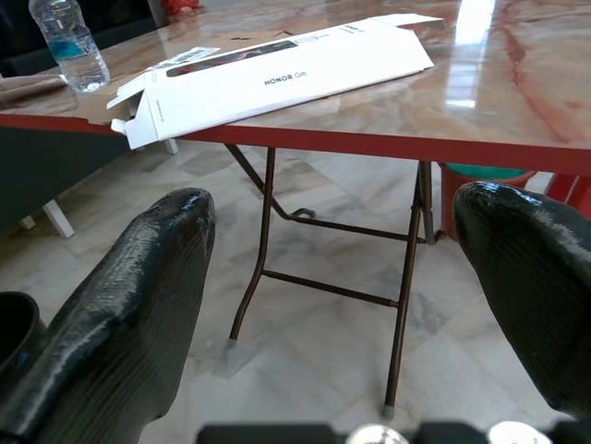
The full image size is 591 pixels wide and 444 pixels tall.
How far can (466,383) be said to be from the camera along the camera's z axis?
2.710ft

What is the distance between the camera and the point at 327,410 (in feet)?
2.696

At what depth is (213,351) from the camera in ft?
3.222

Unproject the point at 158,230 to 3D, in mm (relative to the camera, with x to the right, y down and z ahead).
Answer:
(-25, 3, 70)

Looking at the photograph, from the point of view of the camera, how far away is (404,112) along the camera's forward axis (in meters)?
0.278

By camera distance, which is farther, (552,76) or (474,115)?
(552,76)

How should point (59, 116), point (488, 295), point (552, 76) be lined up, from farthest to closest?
point (59, 116), point (552, 76), point (488, 295)

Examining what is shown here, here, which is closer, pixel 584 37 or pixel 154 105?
pixel 154 105

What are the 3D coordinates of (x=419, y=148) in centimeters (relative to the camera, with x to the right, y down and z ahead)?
(8.4, -4.5, 24.7)

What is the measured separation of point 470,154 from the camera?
235mm

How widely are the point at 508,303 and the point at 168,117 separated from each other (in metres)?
0.294

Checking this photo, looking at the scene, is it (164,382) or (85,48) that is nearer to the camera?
(164,382)

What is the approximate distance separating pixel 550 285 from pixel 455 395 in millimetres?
890

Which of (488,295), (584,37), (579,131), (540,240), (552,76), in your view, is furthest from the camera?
(584,37)

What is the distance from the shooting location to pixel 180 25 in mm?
793

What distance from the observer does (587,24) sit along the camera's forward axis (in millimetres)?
408

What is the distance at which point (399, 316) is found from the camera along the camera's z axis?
2.640 ft

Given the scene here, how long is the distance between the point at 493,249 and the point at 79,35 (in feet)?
1.803

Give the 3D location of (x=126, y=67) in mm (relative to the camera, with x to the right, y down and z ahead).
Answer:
(-245, -217, 549)

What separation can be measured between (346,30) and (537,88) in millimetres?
182

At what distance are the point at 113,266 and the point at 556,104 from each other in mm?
302

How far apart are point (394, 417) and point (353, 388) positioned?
0.106 metres

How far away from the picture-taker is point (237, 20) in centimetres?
72.3
